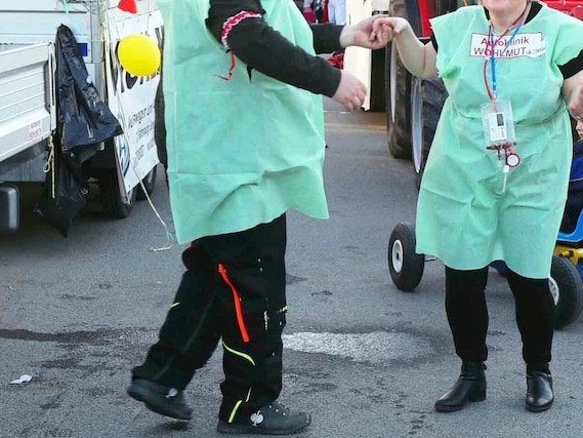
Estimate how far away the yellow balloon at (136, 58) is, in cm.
681.6
